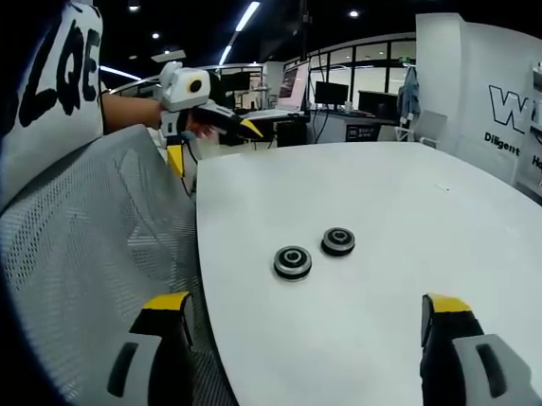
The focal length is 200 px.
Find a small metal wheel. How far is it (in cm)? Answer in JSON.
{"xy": [291, 259], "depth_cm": 22.0}
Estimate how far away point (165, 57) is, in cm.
258.6
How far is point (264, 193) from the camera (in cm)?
39.9
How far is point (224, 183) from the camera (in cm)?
43.9
